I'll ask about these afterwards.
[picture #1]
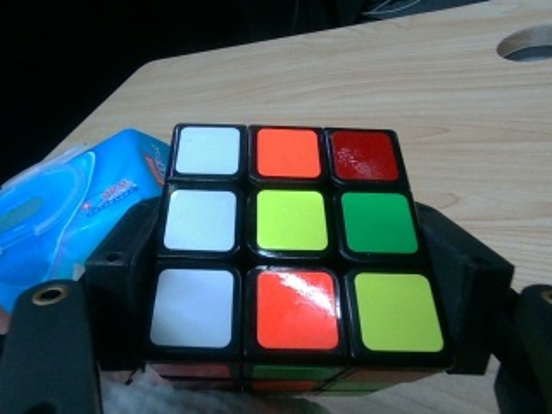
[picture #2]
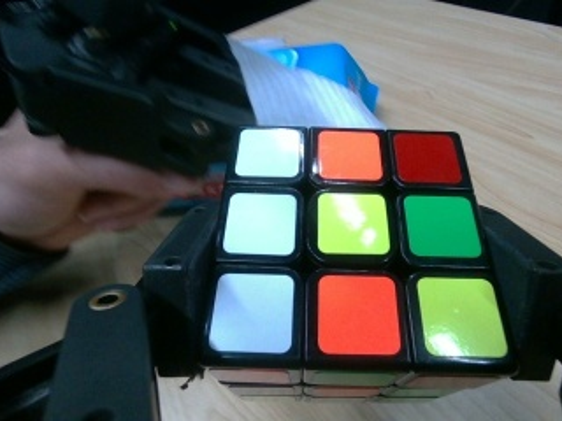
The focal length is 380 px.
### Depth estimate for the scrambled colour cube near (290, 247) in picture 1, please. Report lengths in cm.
8.1

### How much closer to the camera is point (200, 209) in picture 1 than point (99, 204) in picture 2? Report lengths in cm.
8.9

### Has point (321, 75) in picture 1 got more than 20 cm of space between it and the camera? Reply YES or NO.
YES

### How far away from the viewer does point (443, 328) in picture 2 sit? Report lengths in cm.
6.5

